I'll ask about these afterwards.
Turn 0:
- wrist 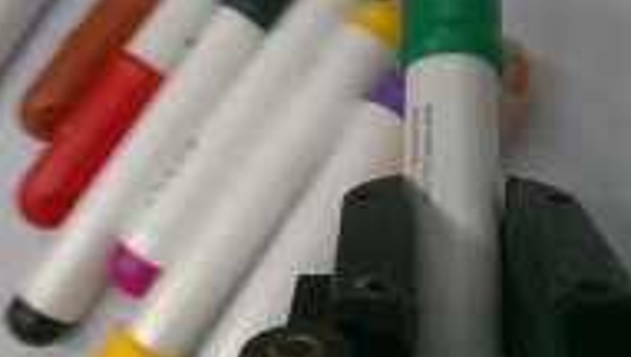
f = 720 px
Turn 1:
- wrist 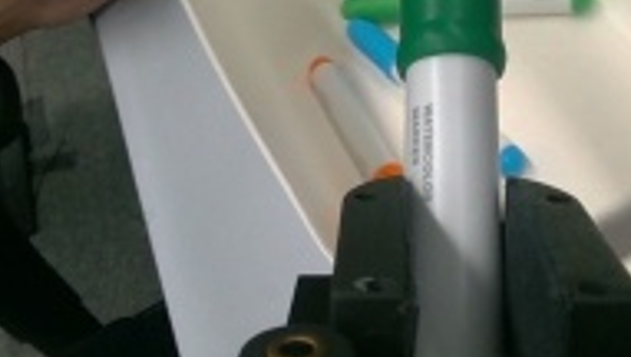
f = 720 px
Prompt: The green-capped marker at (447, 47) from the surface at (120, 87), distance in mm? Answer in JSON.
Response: {"value_mm": 389}

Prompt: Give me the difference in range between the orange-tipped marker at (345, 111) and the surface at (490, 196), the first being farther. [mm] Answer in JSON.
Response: {"value_mm": 261}

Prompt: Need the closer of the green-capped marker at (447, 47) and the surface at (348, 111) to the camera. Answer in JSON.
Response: {"value": "green-capped marker at (447, 47)"}

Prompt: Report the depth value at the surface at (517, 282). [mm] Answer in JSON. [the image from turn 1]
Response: {"value_mm": 85}

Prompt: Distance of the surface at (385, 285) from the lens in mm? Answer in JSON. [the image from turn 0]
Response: {"value_mm": 75}

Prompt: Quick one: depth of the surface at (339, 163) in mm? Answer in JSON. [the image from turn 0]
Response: {"value_mm": 151}

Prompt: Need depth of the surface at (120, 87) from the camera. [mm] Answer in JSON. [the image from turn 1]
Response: {"value_mm": 465}

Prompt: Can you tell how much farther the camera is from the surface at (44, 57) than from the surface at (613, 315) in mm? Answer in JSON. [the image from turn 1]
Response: {"value_mm": 1616}

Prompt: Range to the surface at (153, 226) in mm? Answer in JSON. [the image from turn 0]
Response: {"value_mm": 163}

